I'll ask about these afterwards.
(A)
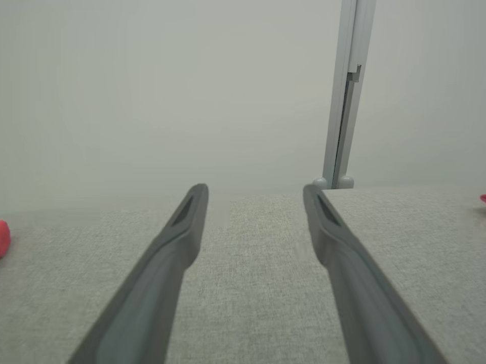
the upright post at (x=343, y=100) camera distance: 53.5 cm
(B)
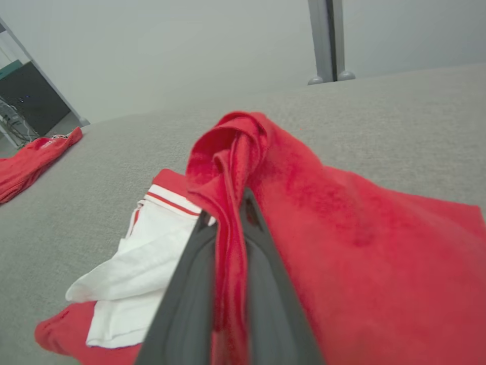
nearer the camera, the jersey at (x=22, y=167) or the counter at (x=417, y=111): the counter
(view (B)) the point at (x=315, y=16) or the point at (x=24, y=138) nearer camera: the point at (x=315, y=16)
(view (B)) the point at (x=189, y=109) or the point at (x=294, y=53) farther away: the point at (x=294, y=53)
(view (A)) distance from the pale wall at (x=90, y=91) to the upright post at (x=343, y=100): 53.1 cm
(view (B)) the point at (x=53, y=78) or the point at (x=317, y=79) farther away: the point at (x=53, y=78)
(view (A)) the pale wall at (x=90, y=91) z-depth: 49.9 cm
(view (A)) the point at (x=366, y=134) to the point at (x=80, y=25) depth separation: 11.4 cm
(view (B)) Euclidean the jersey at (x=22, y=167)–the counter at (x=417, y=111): 57.8 cm
